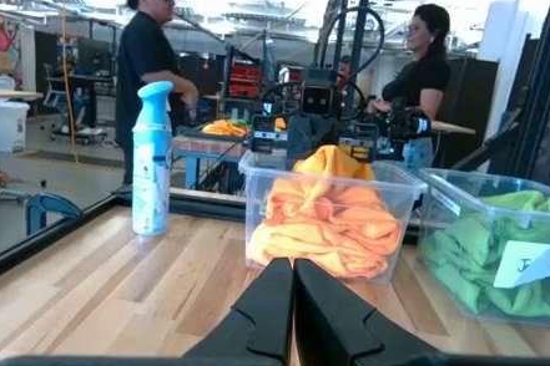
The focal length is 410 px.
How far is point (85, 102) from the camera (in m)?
5.132
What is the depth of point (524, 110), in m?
0.680
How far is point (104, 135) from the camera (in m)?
5.304
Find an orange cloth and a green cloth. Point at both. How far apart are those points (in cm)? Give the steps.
Orange cloth: pixel (328, 224), depth ≈ 56.1 cm
Green cloth: pixel (464, 248), depth ≈ 53.7 cm
Gap across the image ≈ 18.1 cm
Depth gap = 56.1 - 53.7 = 2.4 cm
Distance = sqrt(gap across the image^2 + depth gap^2) = sqrt(18.1^2 + 2.4^2) = 18.3 cm
